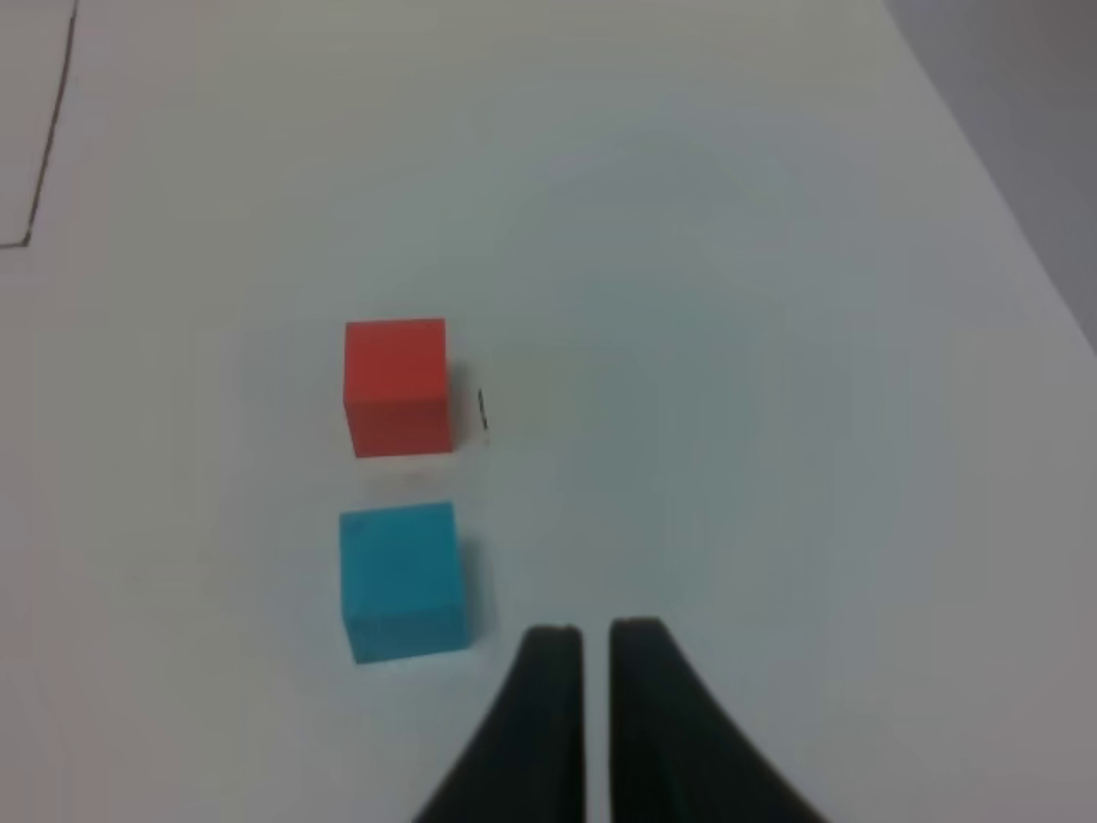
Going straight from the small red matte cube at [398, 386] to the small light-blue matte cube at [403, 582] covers 8.1 centimeters.
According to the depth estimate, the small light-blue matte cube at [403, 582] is 34.6 centimeters from the camera.
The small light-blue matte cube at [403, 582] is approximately 4.1 centimeters in width.
